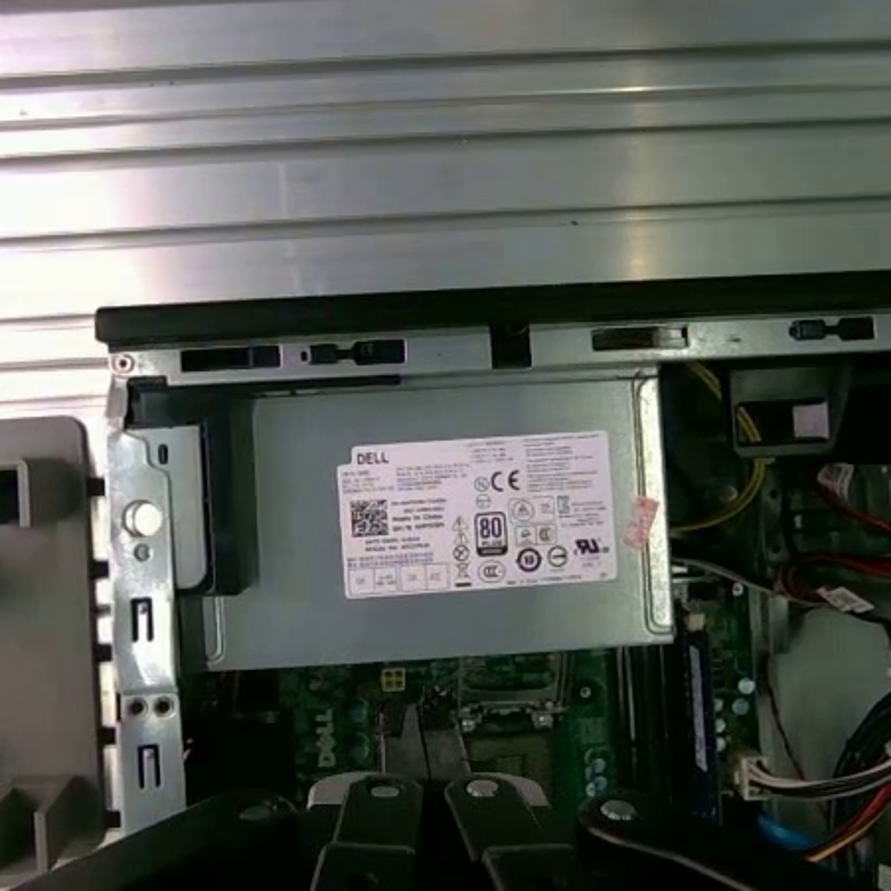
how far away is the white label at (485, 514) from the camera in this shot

The camera's distance to the white label at (485, 514) comes out to 22.1 centimeters.

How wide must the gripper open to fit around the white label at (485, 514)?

The white label at (485, 514) is approximately 4.3 centimeters in width.

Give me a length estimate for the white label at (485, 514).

From one end to the other, the white label at (485, 514) is roughly 7.7 centimeters.

